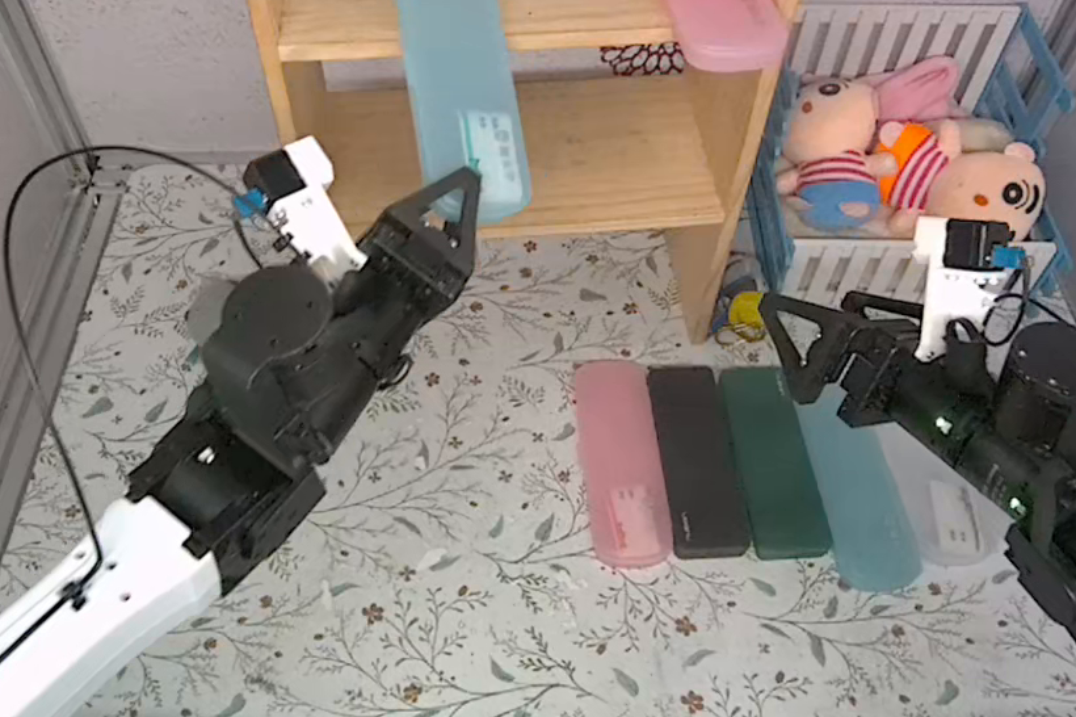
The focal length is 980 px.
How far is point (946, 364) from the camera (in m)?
0.609
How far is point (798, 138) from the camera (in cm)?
107.8
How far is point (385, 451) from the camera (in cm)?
98.7
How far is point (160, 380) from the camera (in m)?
1.038
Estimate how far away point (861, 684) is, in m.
0.838
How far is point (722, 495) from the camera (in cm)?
93.3
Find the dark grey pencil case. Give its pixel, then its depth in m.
(707, 504), 0.932 m
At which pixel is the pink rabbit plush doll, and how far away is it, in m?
(835, 125), 1.070 m
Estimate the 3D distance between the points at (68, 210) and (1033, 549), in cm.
113.7
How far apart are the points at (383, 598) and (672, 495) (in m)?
0.286
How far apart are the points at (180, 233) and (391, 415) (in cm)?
37.2
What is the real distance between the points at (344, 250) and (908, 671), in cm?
63.2
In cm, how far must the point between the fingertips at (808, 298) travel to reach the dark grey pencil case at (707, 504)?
30.7
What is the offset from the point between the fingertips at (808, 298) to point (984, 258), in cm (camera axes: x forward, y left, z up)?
-11.7, -6.9, 3.0
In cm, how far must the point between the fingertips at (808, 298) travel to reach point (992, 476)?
18.0
